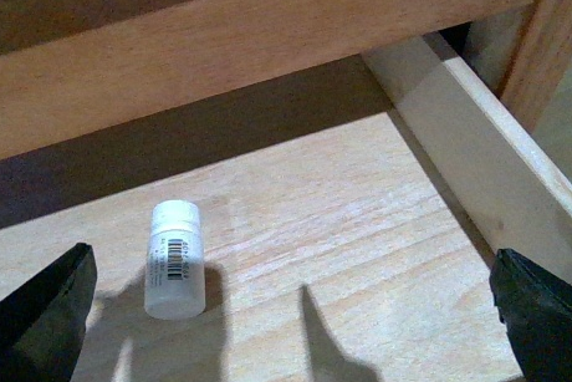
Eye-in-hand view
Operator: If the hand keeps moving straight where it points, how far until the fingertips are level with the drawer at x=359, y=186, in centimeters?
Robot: It's 17.1 cm.
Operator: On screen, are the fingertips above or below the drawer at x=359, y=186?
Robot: In the photo, the fingertips are below the drawer at x=359, y=186.
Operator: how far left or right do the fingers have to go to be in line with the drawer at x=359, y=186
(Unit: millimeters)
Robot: 59 mm to the right, approximately.
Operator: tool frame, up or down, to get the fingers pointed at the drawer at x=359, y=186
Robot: Shift down.
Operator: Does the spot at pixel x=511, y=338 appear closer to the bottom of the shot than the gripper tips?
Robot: Yes.
